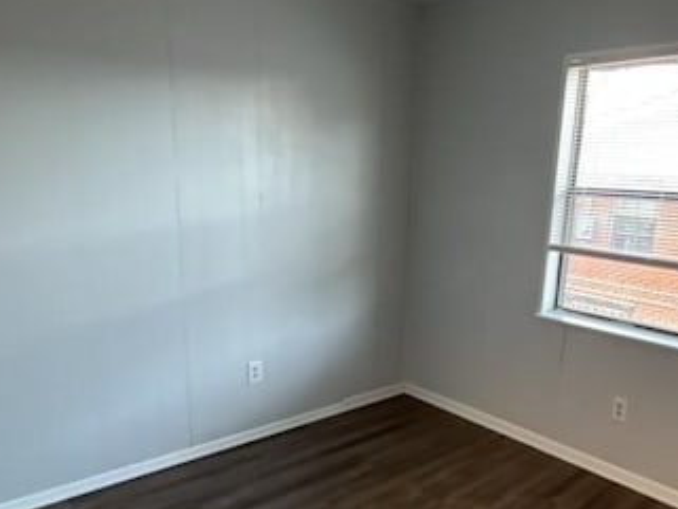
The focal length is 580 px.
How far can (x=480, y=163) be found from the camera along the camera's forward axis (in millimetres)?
3357

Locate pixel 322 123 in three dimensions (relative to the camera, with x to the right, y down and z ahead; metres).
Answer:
(-0.06, -0.70, 3.37)

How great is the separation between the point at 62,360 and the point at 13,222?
0.59 metres

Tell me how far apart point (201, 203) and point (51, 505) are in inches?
59.0

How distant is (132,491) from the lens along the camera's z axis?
278 centimetres

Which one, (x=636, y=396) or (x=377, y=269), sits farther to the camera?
(x=377, y=269)

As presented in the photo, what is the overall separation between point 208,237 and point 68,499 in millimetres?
1337

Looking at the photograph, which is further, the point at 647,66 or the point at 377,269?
the point at 377,269

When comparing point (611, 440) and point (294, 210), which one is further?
point (294, 210)

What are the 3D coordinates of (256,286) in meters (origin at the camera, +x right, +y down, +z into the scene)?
(-0.41, 0.19, 3.23)

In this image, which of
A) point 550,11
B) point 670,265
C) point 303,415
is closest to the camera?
point 670,265

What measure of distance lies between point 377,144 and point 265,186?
2.66 ft

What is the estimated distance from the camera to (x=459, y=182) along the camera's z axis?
11.4 feet

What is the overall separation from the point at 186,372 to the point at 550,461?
1962 millimetres

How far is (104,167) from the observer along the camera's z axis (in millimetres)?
2716

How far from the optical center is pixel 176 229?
2.92 meters

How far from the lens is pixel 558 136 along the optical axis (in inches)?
116

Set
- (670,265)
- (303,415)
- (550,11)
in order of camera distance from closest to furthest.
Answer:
(670,265)
(550,11)
(303,415)

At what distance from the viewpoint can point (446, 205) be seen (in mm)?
3576

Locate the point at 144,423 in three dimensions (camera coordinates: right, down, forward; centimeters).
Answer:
(-91, 83, 292)

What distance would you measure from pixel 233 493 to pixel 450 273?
5.84 ft

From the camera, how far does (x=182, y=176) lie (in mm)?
2921

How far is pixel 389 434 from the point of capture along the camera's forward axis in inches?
130
